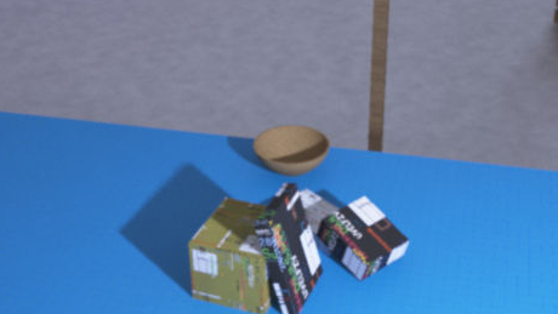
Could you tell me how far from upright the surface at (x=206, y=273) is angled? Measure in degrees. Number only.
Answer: 0
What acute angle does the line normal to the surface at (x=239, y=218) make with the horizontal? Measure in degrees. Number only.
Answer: 90
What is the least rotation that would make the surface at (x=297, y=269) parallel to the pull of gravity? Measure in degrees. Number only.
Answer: 16
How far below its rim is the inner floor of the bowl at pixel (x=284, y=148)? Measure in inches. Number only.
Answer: 1.4
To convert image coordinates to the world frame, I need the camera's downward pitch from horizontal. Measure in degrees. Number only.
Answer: 31
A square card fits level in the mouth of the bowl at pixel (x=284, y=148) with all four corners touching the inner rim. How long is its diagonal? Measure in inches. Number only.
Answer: 4.1
